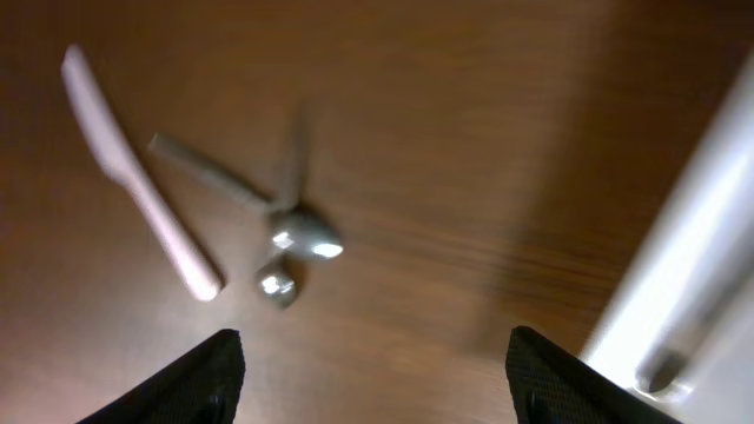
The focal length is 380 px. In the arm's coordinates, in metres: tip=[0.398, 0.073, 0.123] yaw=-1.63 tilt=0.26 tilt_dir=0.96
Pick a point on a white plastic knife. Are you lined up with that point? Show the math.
White plastic knife: pixel (121, 166)
Going straight down, the gripper lands at: (426, 202)
Offset right in the picture: about -0.194 m
Offset up in the picture: about 0.013 m
Picture right, in the arm's axes = (cos(yaw), sin(yaw)) = (cos(-1.63), sin(-1.63)) = (-0.059, -0.998)
Picture up, in the arm's axes = (-sin(yaw), cos(yaw)) = (0.998, -0.059)
Move = offset right * picture right + offset up * picture up = -0.194 * (-0.059, -0.998) + 0.013 * (0.998, -0.059) = (0.024, 0.193) m
Target = tip + move = (0.398, 0.073) + (0.024, 0.193) = (0.422, 0.266) m
Distance to move = sqrt(0.024^2 + 0.193^2) = 0.194 m
Lined up (within 0.02 m)? 0.194 >= 0.02, so no
